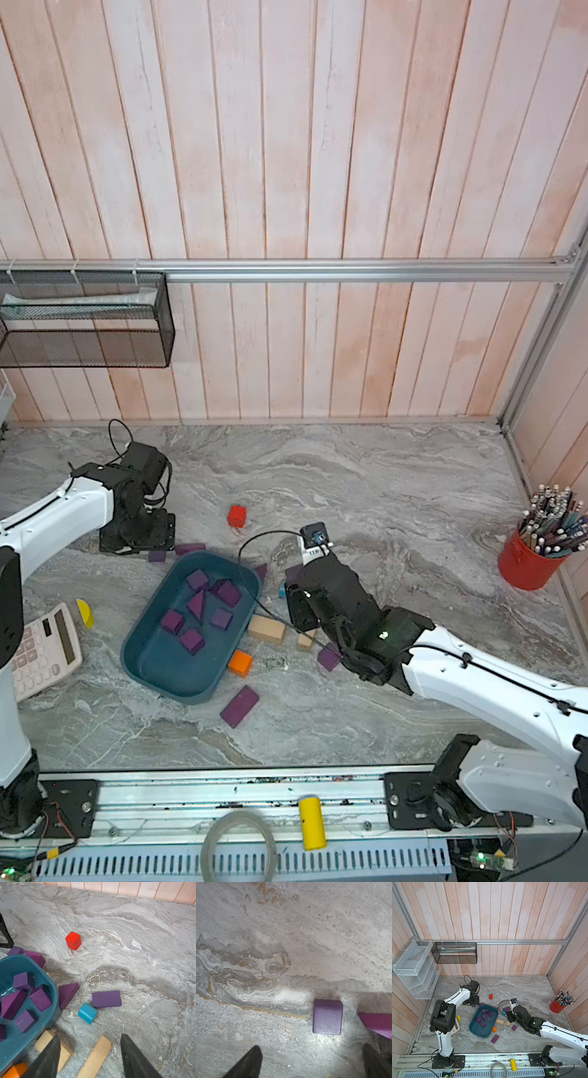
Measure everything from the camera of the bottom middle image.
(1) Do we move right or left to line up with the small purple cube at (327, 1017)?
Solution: Right.
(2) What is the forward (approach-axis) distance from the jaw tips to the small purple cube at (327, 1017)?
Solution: 0.031 m.
